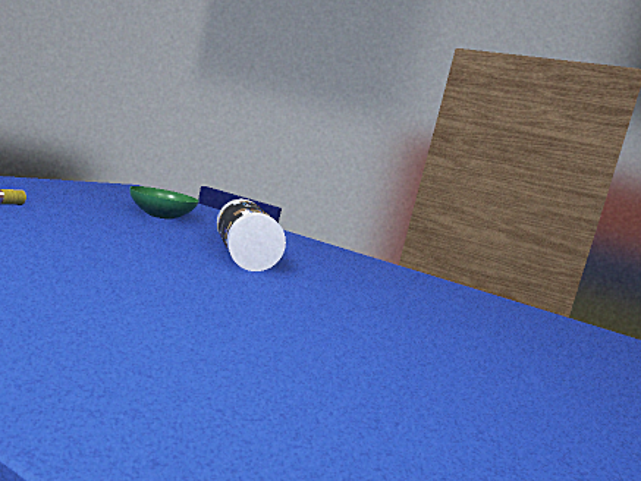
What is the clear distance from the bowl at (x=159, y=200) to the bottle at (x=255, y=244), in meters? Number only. 0.056
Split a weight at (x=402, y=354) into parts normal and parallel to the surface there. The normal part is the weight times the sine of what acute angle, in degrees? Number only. 90
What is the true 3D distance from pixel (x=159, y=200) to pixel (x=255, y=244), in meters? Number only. 0.215
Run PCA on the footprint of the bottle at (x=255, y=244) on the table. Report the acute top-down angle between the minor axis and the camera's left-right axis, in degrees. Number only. 20
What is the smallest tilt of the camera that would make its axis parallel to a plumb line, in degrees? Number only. 81
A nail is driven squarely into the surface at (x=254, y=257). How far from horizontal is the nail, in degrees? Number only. 0
